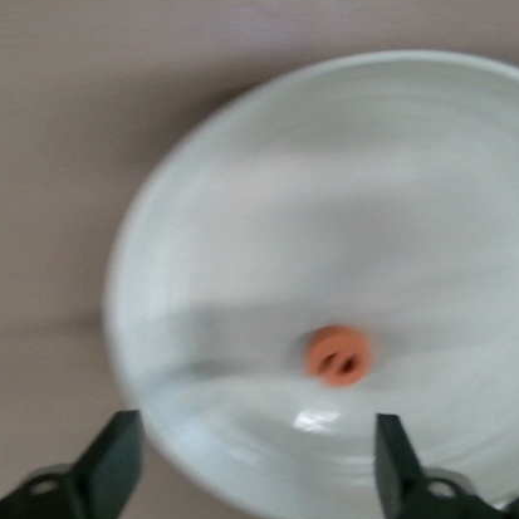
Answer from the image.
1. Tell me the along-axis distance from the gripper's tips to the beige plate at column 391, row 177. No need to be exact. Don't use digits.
twenty millimetres
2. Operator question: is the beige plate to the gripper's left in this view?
no
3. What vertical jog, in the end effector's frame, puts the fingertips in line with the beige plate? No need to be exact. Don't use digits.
eighty-five millimetres up
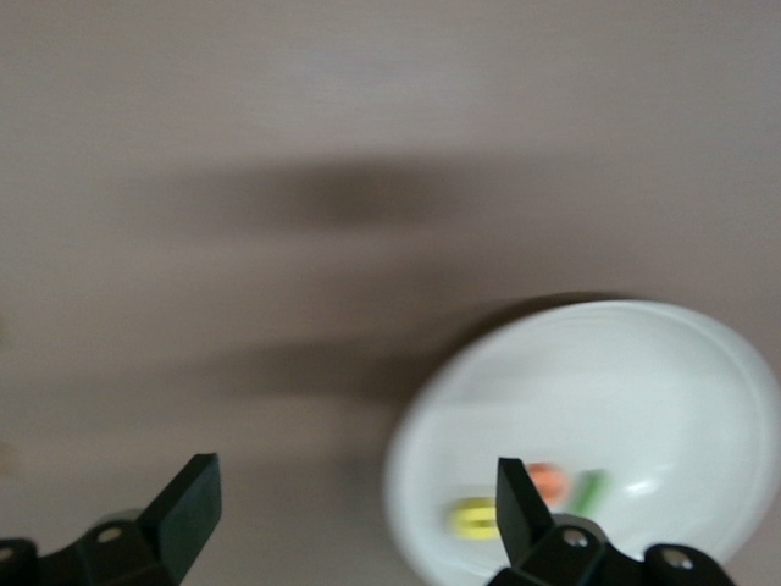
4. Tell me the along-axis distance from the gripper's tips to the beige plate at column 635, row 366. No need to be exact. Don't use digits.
eighty-three millimetres
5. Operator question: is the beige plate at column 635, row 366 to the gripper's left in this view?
no
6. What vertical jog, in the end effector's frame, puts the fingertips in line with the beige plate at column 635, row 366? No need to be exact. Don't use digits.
twelve millimetres up
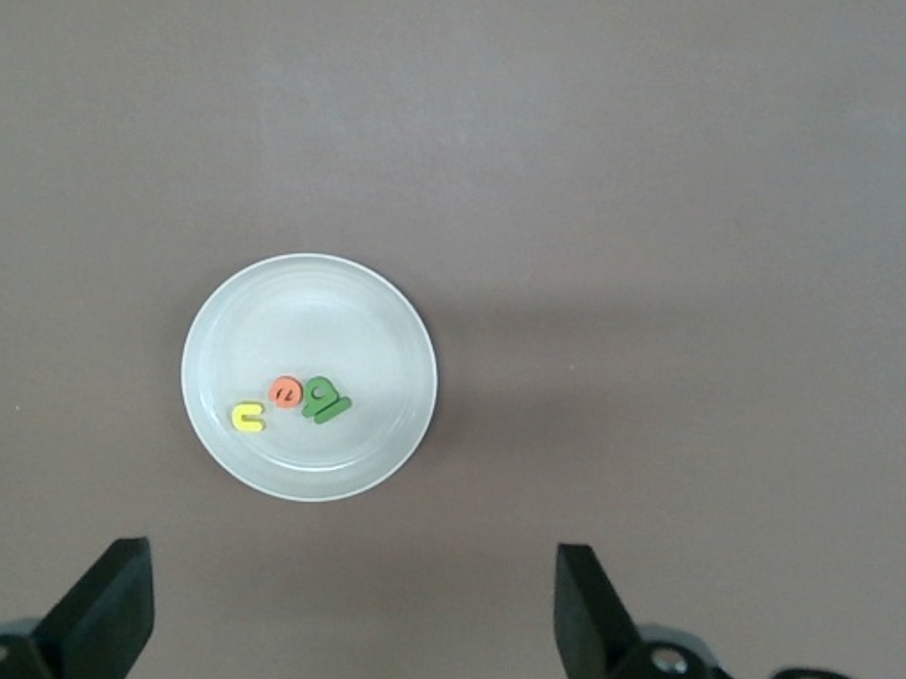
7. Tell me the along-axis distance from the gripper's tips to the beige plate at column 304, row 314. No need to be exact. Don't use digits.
three hundred eighty-eight millimetres
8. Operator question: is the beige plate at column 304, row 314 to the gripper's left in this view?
yes
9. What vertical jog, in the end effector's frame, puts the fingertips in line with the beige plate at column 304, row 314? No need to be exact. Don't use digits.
ten millimetres up
